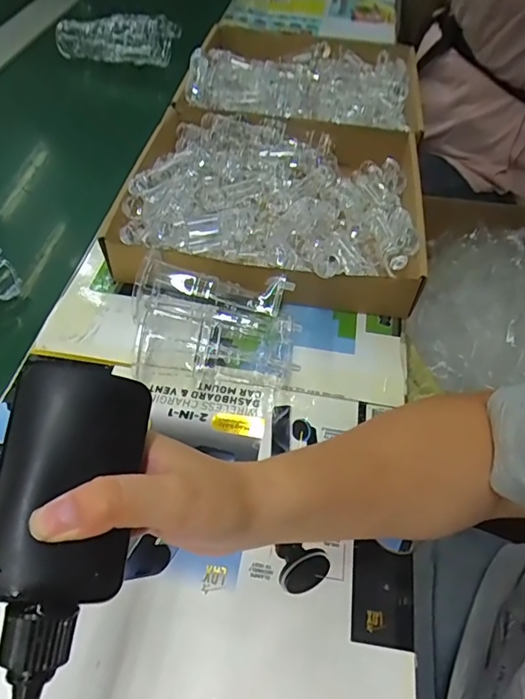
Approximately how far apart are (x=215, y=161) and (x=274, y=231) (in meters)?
0.127

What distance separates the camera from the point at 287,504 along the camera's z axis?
10.33 inches

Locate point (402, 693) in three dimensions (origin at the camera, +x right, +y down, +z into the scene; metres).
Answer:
(0.084, 0.206, 0.303)

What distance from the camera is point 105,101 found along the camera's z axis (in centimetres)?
91.8

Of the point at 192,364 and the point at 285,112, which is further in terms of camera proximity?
the point at 285,112

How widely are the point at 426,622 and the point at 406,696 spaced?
0.175m

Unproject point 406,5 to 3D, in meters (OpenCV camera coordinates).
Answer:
(0.428, -1.025, 1.503)

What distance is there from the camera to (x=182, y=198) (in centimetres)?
51.9

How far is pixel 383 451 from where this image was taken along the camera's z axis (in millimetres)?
316

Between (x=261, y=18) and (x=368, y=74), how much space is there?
1.341 feet

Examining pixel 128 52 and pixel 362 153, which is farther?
pixel 128 52

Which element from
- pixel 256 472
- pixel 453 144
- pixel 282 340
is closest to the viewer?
pixel 256 472

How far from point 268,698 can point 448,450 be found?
18.6 centimetres

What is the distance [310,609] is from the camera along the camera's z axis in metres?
0.328

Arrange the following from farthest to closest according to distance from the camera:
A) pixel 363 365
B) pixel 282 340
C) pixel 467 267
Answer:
1. pixel 467 267
2. pixel 363 365
3. pixel 282 340

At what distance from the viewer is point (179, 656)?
1.010 feet

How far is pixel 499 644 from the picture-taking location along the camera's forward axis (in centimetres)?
40.2

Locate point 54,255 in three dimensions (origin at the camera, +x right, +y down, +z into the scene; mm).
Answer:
(-559, -254, 1358)

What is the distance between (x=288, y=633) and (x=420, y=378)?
15.02 inches

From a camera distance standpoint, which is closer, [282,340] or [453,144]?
[282,340]

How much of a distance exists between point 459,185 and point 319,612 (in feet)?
2.517

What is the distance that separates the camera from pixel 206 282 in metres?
0.444

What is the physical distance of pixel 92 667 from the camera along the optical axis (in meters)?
0.308
